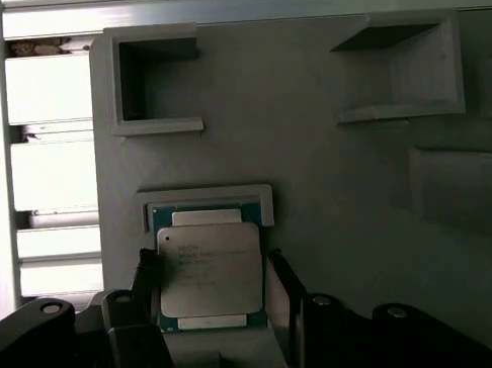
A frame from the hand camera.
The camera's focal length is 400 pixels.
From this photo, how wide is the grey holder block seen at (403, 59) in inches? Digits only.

1.8

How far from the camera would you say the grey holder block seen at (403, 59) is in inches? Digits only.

6.7

